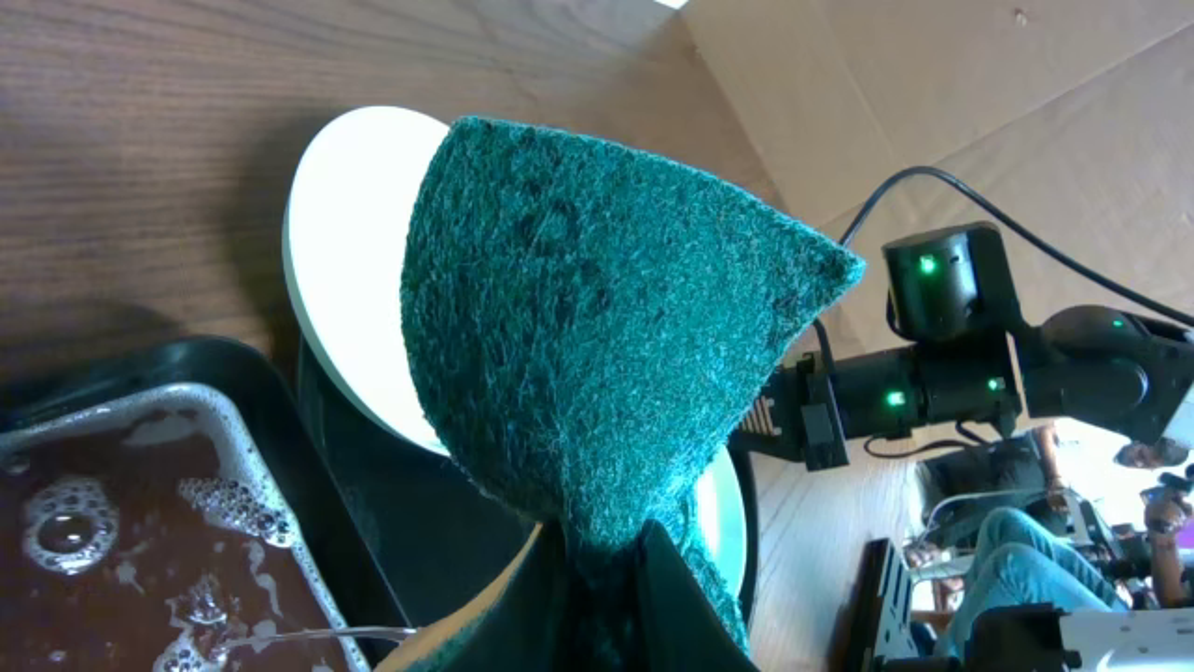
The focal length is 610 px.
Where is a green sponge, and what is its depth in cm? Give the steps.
Position in the image: (616, 288)
Edge pixels: (424, 184), (733, 425)
Apparent size = sqrt((733 - 424)**2 + (425 - 184)**2) = 392 px
Real size ~ 5.9 cm
Distance from the camera = focal length * real size / apparent size = 610 * 5.9 / 392 = 9.2 cm
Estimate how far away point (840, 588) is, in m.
0.573
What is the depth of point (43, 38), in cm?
24.6
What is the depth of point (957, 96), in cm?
79.4
